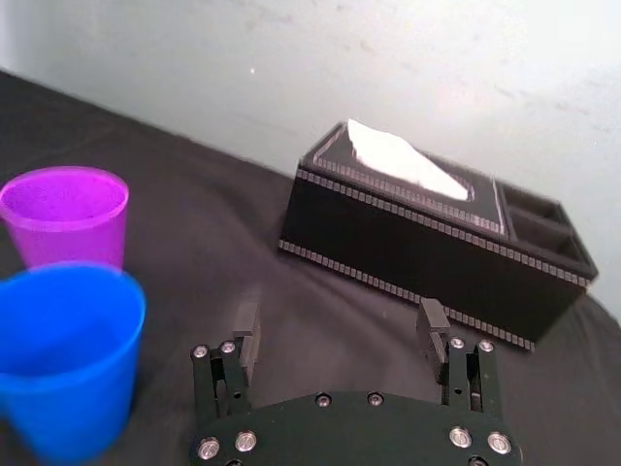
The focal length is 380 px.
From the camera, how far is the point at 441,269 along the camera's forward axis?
1.015ft

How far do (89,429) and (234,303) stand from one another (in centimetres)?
13.7

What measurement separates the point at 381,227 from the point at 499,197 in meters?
0.12

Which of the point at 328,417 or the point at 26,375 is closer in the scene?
the point at 328,417

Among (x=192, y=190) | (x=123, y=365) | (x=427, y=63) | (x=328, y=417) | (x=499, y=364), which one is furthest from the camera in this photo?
(x=427, y=63)

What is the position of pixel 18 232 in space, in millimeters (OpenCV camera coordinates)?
(-150, -3, 192)

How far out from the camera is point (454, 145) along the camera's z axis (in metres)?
0.66

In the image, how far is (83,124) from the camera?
464mm

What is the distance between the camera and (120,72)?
2.573ft

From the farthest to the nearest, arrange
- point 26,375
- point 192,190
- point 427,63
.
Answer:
point 427,63 > point 192,190 > point 26,375

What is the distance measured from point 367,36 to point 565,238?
452 mm

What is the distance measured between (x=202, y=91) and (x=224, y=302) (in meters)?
0.59

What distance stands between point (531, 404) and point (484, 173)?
467 millimetres

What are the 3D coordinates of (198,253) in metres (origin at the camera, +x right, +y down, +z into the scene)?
(-0.099, 0.013, 0.327)

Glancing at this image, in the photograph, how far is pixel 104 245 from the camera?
0.22 metres

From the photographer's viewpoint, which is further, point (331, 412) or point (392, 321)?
point (392, 321)

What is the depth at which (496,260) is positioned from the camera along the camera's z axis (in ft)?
0.95

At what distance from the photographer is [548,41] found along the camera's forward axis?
21.36 inches

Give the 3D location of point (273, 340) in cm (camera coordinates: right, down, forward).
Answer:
(-2.9, 7.2, 27.2)

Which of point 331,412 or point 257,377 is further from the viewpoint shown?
point 257,377

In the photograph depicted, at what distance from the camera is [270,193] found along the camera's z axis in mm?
437

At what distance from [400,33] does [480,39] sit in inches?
4.73

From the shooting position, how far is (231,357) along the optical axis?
0.510ft
